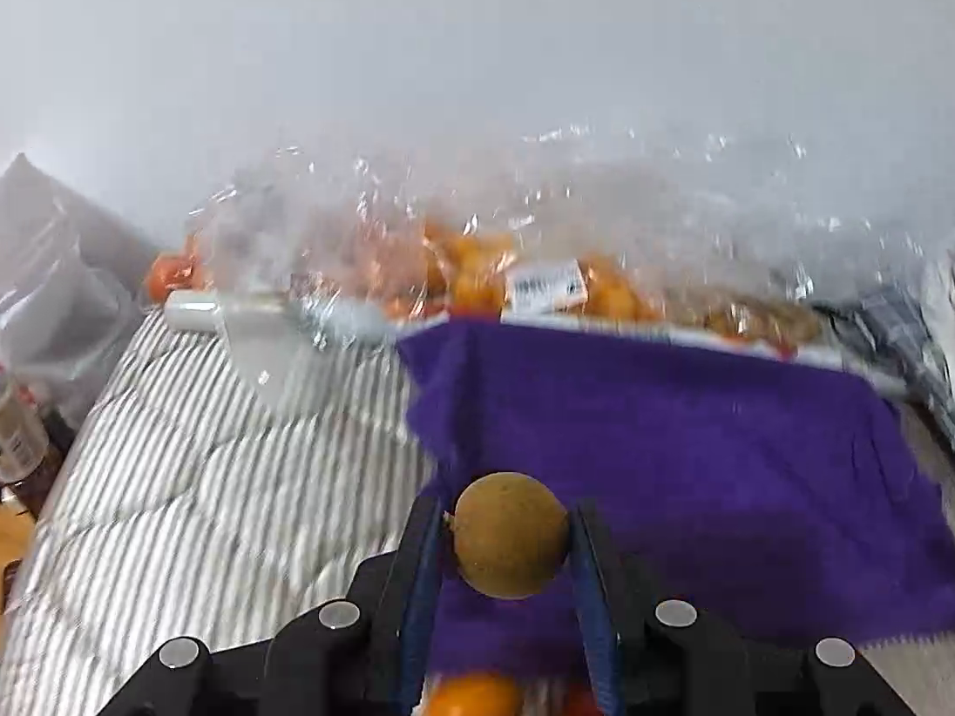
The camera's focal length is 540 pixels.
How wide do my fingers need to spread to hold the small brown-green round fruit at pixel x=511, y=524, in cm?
2.5 centimetres

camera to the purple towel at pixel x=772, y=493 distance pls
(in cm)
30.5 centimetres

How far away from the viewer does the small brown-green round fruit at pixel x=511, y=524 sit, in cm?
10.9 centimetres

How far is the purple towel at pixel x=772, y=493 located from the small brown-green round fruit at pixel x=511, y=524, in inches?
10.3 inches

